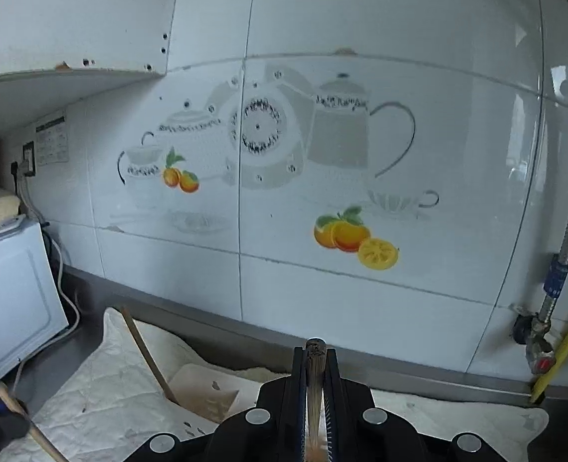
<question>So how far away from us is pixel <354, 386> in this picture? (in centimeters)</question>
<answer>9.0 centimeters</answer>
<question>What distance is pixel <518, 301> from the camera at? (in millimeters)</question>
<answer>278 millimeters</answer>
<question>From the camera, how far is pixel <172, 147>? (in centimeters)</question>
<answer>39.5 centimeters</answer>
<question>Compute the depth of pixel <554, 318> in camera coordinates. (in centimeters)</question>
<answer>25.9 centimeters</answer>
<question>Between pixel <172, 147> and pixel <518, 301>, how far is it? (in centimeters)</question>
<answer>48.4 centimeters</answer>
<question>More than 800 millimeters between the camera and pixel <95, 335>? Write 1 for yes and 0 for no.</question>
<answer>0</answer>
